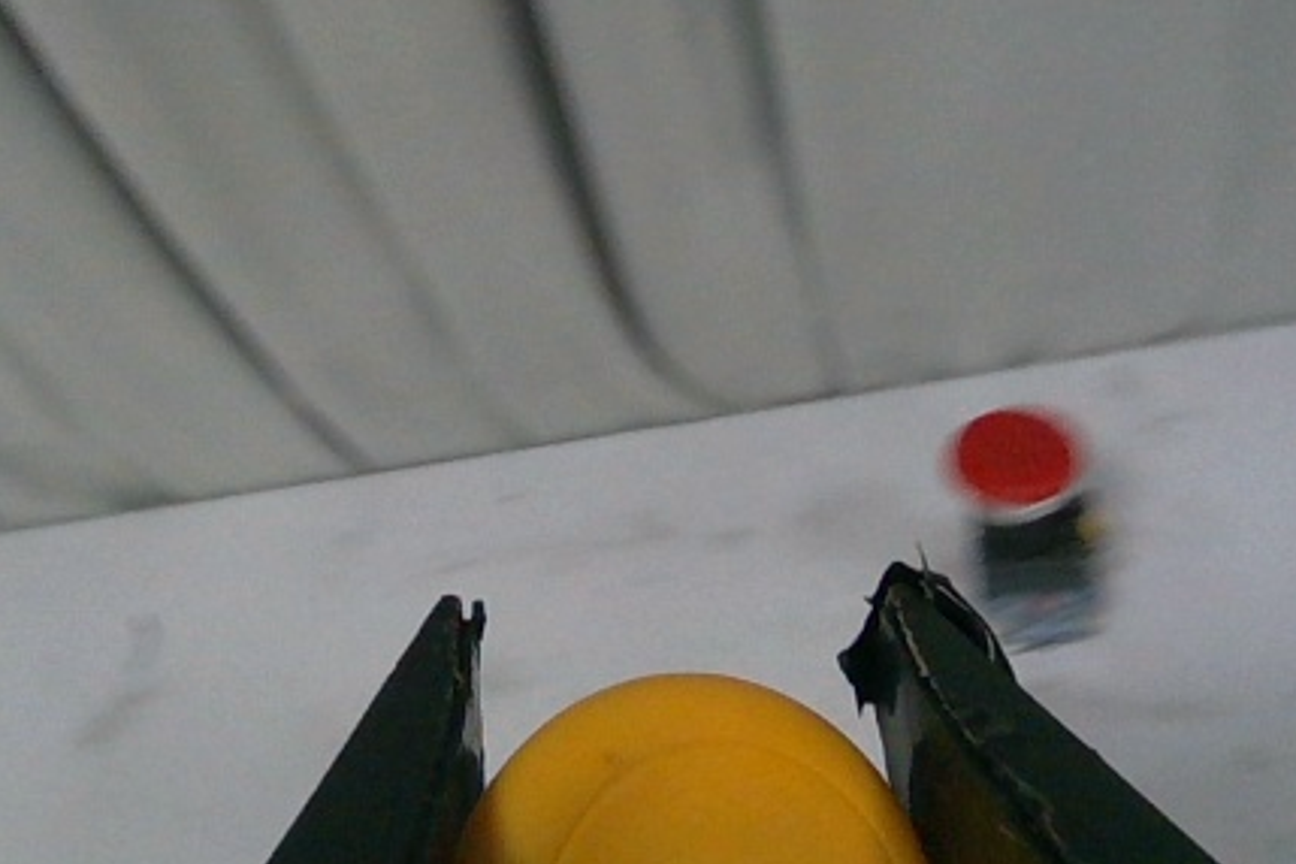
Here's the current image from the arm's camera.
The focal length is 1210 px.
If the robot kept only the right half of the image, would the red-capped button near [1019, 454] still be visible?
yes
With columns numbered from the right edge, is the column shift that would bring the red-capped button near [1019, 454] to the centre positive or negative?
positive
